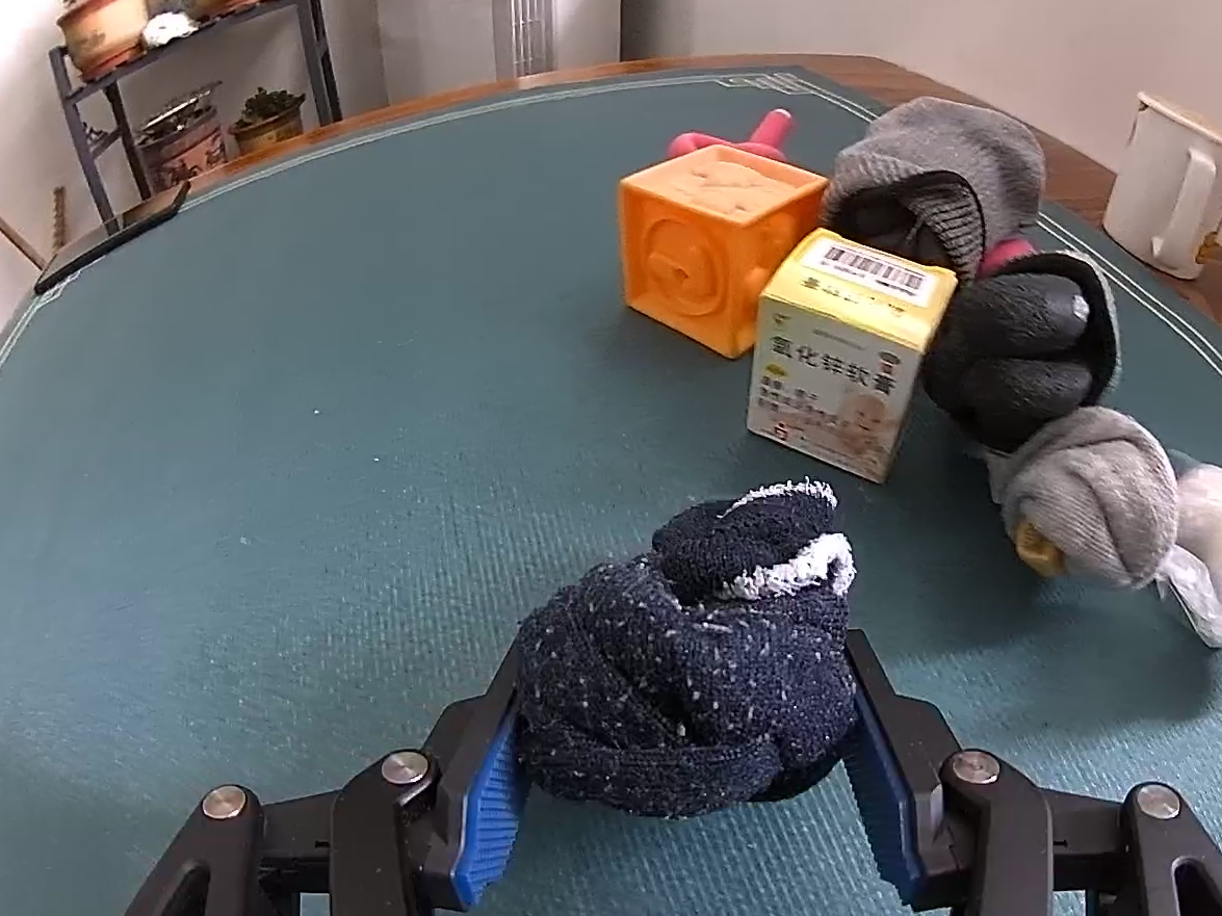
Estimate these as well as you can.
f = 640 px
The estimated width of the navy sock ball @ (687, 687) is 0.051 m.
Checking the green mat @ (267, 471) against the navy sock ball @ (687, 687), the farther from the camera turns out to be the green mat.
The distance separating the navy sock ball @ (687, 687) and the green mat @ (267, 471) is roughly 0.181 m.
